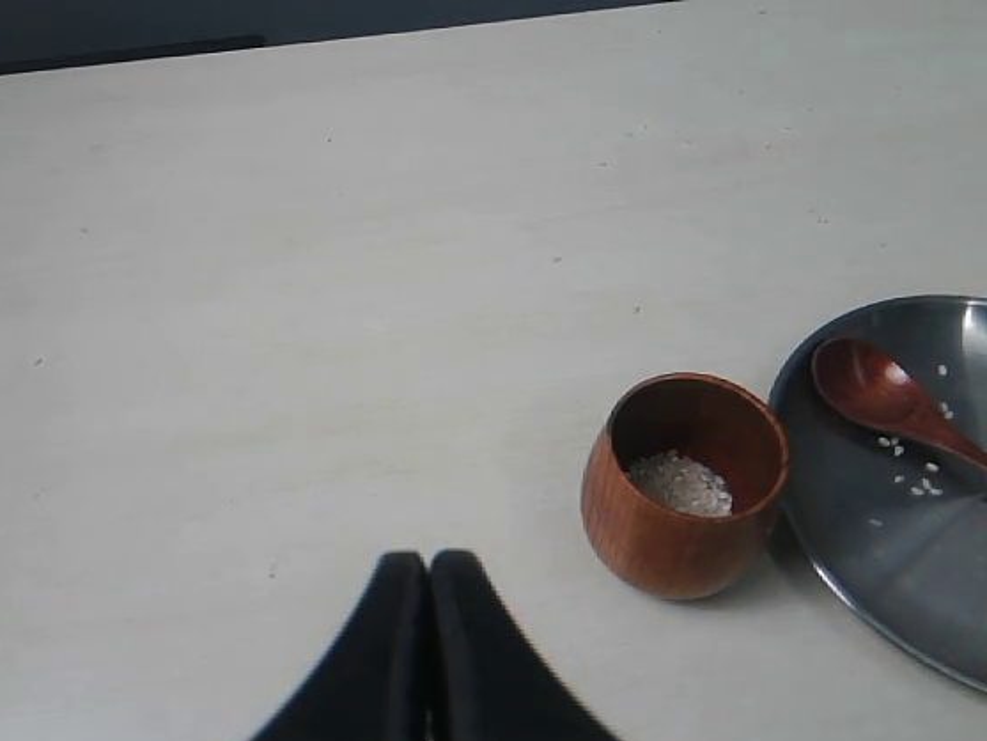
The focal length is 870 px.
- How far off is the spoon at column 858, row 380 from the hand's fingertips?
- About 0.374m.
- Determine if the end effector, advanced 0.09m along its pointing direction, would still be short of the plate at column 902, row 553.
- Yes.
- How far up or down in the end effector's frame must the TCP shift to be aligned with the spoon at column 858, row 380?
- You'd move 0.075m down.
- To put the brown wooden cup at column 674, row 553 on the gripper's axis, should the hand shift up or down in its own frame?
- It's down.
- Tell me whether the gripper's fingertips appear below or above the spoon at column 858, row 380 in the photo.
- The gripper's fingertips appear below the spoon at column 858, row 380 in the photo.
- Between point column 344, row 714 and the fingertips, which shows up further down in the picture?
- In the picture, point column 344, row 714 appears further down.
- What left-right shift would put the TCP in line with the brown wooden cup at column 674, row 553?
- Looks like 0.096m right.
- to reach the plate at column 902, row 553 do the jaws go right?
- Yes.
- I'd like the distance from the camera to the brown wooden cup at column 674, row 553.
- About 0.333m.
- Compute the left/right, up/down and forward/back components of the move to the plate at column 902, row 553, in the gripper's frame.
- Shift 0.210m right, 0.131m down and 0.233m forward.
